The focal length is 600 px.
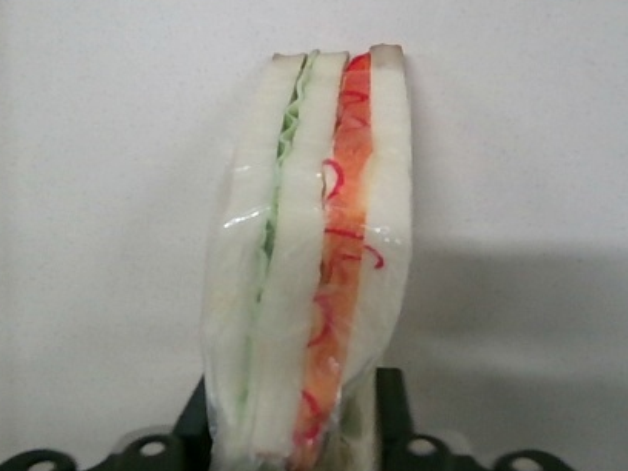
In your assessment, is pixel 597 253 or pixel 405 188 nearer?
pixel 405 188

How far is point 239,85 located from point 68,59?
6.2 cm

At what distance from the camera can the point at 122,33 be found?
0.695ft

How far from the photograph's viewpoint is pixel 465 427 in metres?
0.22

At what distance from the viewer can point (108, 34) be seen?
21.2 cm

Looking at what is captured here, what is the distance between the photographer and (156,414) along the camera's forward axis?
23.1cm

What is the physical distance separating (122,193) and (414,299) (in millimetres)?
113

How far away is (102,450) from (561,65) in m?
0.22

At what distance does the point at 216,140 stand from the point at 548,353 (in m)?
0.14

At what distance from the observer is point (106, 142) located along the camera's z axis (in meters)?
0.22

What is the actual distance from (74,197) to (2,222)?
2.9cm

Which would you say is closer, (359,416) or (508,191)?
(359,416)

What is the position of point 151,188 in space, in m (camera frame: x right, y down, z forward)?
(-0.058, -0.017, 0.219)

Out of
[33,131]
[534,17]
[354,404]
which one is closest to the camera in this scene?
[354,404]

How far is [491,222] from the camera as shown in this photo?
8.25 inches

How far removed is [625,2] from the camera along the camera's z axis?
0.640 feet

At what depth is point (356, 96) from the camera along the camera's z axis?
0.563 ft

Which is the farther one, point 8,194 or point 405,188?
point 8,194

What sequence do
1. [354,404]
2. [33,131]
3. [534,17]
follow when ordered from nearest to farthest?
[354,404]
[534,17]
[33,131]

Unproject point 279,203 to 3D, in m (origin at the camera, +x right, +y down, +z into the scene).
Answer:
(-0.008, -0.008, 0.142)

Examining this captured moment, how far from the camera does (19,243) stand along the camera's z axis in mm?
227

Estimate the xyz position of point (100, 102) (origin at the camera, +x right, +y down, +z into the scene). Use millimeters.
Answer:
(-76, -48, 216)

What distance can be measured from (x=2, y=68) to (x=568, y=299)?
22.0cm
